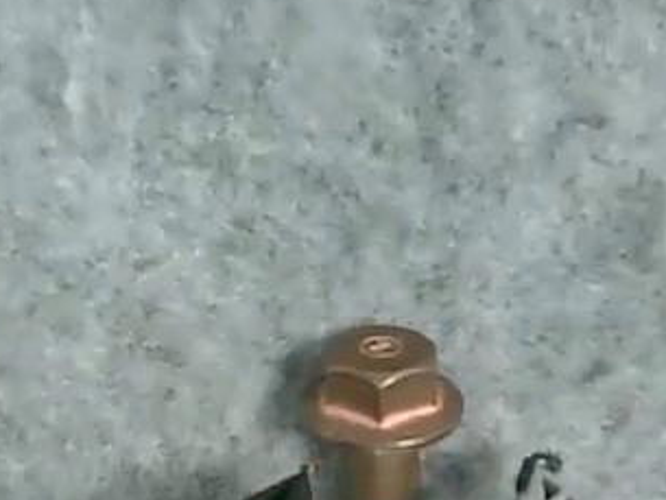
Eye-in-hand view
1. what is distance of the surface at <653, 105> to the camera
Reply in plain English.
From the lens, the surface at <653, 105> is about 4.6 inches away.
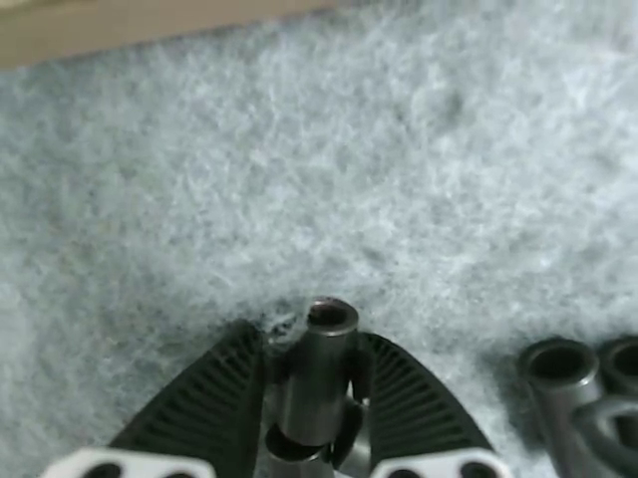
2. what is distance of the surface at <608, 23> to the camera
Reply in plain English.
From the lens, the surface at <608, 23> is about 3.1 inches away.
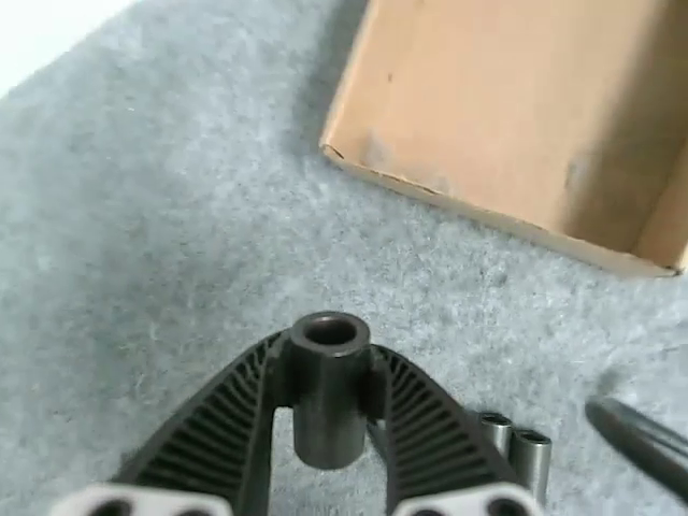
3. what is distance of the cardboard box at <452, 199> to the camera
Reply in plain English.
From the lens, the cardboard box at <452, 199> is about 8.4 inches away.
